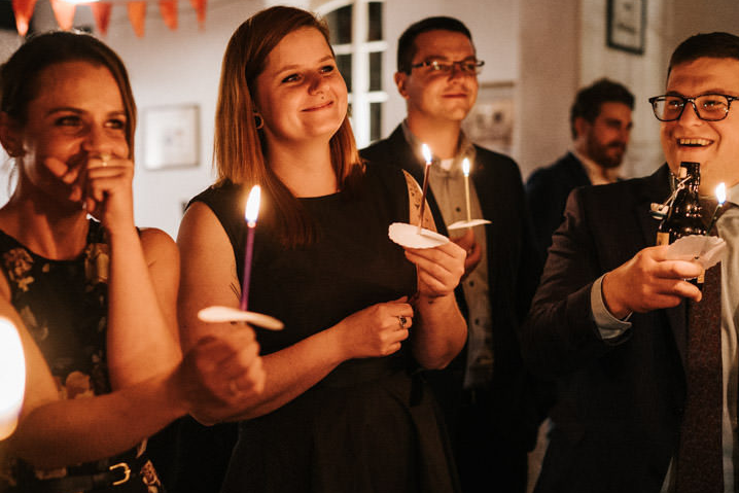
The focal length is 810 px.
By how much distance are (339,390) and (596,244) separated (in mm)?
655

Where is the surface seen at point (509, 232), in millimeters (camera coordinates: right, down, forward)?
(446, -46, 2601)

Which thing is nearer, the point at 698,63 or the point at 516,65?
the point at 698,63

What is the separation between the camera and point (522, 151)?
5.35 metres

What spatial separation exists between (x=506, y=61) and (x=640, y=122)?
3.28 ft

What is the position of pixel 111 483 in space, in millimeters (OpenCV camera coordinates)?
(-395, 363, 1214)

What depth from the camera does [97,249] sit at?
51.5 inches

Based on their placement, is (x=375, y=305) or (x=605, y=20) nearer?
(x=375, y=305)

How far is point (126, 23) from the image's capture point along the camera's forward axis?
867 cm

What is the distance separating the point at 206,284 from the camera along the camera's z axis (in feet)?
4.98

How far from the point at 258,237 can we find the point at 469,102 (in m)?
1.29

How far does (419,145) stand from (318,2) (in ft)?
18.2

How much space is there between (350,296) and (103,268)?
0.53 meters

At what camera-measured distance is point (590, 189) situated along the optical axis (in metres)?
1.85

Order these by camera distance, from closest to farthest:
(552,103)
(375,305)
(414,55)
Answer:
(375,305)
(414,55)
(552,103)

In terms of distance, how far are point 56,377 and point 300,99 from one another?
756 mm

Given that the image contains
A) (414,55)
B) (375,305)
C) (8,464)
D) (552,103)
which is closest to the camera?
(8,464)

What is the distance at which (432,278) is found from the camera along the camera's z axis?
1471mm

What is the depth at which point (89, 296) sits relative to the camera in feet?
4.13

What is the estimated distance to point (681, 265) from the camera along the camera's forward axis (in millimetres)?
1402

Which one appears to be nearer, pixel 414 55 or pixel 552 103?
pixel 414 55

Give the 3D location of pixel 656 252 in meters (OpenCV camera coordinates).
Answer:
(0.50, 0.01, 1.45)

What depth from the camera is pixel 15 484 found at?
114cm
